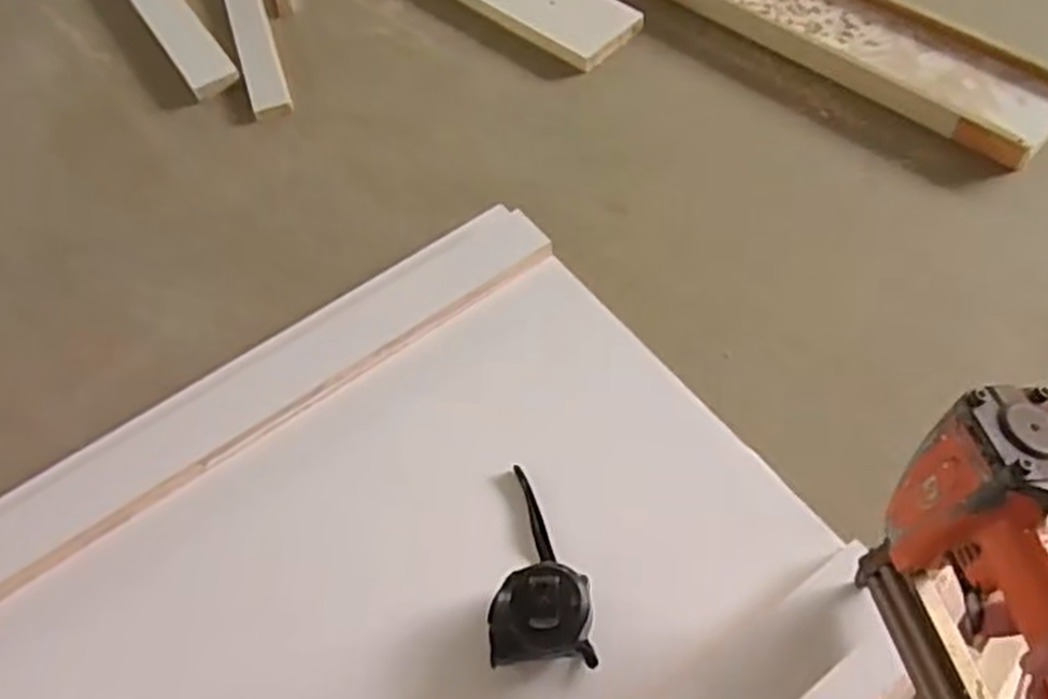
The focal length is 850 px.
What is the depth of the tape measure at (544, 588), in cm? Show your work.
Edge pixels: (520, 466), (535, 662)
Actual span ≈ 13.3 cm
Span in pixels = √((535 − 520)² + (662 − 466)²) = 197 px
Distance = focal length × actual span ÷ span in pixels = 850 × 13.3 ÷ 197 = 57.4 cm
